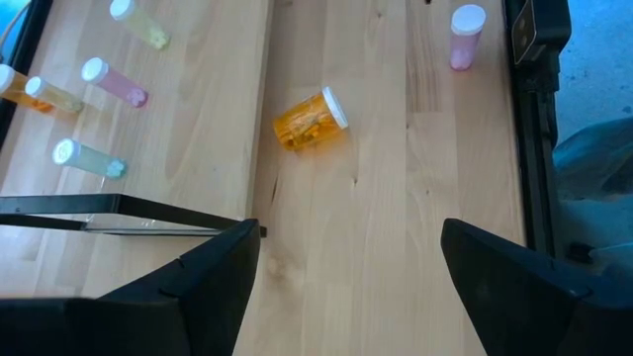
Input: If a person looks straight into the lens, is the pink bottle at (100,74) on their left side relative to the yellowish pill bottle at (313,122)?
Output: no
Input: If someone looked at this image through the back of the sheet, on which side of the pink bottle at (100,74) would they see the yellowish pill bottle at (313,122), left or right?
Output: left
